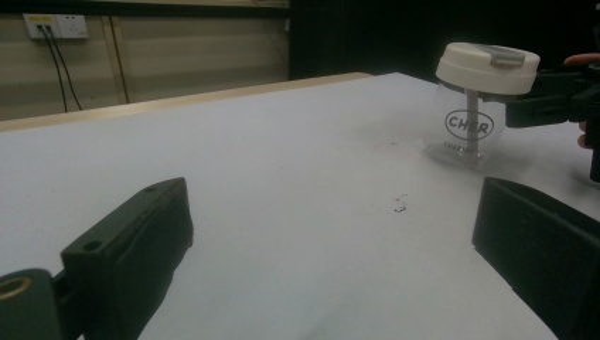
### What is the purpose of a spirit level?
A spirit level is used to check whether a surface is perfectly horizontal or vertical.

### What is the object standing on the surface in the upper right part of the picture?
It is a clear drinking cup with a white lid.

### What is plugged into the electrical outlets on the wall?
Dark cables

### The point at [433, 148] is how far from the camera?
Roughly 33.4 centimeters.

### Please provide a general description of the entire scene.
A white work surface fills most of the view, with a pair of dark gripper jaws in the foreground. A clear cup with a white lid stands towards the right, beside another dark gripping device and part of a hand. Behind the surface are a pale wall with electrical outlets and a dark area.

